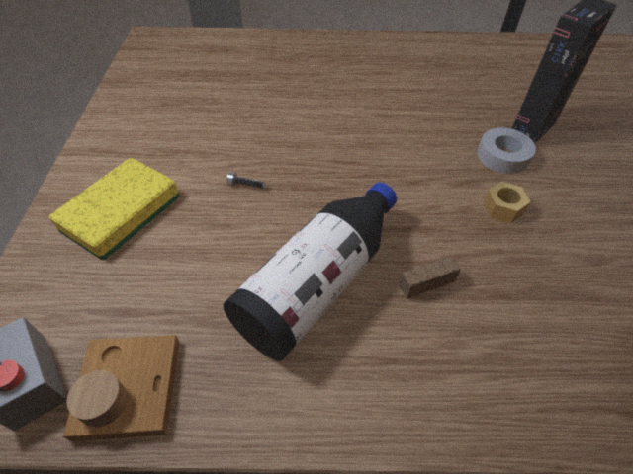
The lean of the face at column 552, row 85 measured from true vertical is 0°.
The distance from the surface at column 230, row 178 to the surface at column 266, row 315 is 21.5 centimeters.
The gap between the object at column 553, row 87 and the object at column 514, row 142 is 0.8 centimeters.
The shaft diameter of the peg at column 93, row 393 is 3.6 centimeters.
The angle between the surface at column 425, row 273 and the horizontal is 0°.
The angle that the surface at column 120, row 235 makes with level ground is 89°.
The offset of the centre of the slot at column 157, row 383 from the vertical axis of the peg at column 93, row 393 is 4.1 centimeters.
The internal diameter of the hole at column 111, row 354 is 1.6 centimeters.
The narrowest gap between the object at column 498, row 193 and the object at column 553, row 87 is 10.2 centimeters.
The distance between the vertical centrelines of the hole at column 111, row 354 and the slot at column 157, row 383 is 4.9 centimeters.
